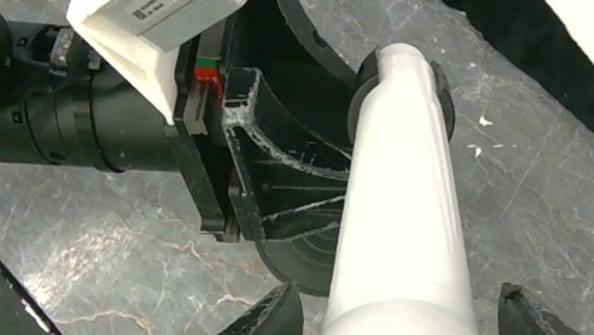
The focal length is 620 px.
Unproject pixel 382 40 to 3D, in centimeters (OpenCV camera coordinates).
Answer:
(6.9, -9.9, 48.9)

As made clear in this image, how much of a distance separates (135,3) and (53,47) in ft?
0.304

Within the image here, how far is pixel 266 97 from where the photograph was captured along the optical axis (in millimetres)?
222

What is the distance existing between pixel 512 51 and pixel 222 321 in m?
0.303

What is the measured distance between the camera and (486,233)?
1.527 feet

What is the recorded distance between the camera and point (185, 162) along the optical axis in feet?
0.784

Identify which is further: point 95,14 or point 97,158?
point 97,158

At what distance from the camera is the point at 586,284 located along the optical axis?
45.6cm

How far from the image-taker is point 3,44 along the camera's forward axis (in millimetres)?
234

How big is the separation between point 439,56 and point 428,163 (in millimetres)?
320

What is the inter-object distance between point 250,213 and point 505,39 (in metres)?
0.296

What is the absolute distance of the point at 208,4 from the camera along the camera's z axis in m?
0.176

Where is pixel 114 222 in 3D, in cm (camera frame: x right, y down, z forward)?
(-13.1, 4.2, 48.1)

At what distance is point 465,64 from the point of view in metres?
0.484

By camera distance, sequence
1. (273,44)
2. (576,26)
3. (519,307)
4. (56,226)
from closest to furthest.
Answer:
(519,307), (273,44), (576,26), (56,226)

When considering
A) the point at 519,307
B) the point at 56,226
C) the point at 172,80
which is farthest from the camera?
the point at 56,226

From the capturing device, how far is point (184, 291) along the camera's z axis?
0.472 meters

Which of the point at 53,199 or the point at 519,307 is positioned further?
the point at 53,199

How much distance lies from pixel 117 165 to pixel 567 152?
1.161 feet

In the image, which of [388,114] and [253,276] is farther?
[253,276]

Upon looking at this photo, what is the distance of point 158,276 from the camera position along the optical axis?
1.555ft

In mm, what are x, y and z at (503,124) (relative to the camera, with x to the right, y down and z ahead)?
(165, -35, 476)
